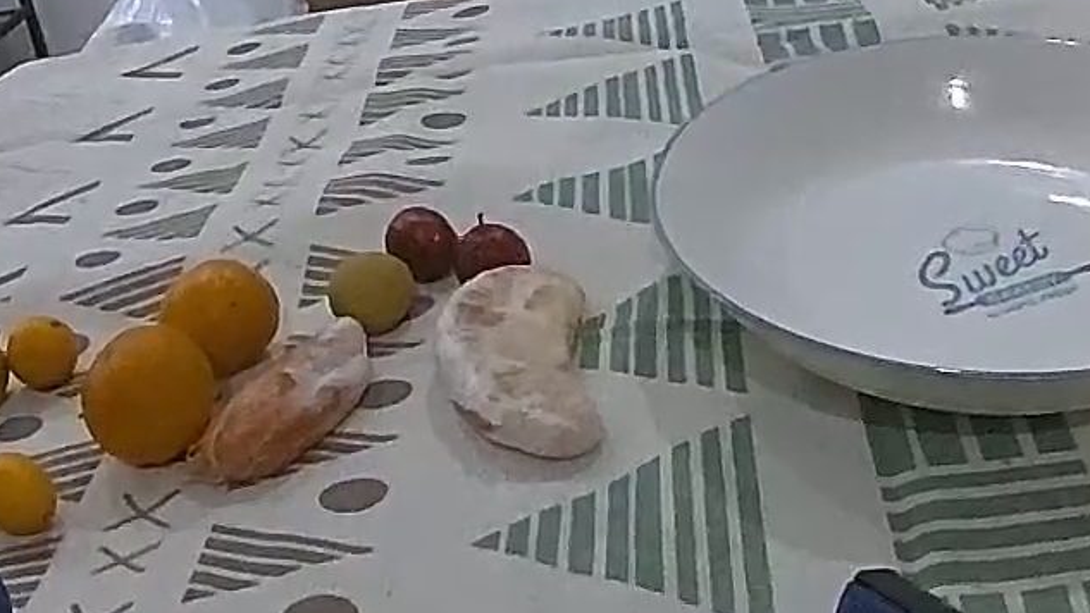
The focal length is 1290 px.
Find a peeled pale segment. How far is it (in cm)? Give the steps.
Location: (508, 331)
Opposite edges: (441, 376), (572, 358)
Span in pixels = sqrt((572 - 441)^2 + (376 - 358)^2) = 132 px
True span: about 3.9 cm
Distance = focal length * true span / span in pixels = 1290 * 3.9 / 132 = 38.1 cm
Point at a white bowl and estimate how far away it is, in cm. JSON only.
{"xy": [947, 222], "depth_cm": 39.4}
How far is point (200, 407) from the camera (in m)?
0.38
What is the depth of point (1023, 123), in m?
0.41
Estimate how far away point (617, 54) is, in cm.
56.9
